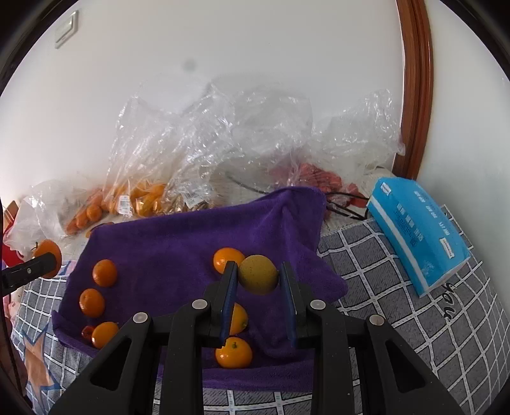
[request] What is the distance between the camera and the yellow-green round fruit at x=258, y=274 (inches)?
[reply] Roughly 4.4 in from the viewpoint.
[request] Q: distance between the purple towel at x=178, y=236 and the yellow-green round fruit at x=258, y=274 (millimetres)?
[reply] About 196 mm, straight-line.
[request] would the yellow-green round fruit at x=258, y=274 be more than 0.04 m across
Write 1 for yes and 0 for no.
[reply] 0
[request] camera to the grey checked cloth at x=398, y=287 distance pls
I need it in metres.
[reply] It's 0.167 m away.
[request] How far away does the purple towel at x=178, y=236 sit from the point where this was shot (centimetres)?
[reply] Its depth is about 26.9 cm.
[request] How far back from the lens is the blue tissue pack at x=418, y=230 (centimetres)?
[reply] Close to 16.3 cm.
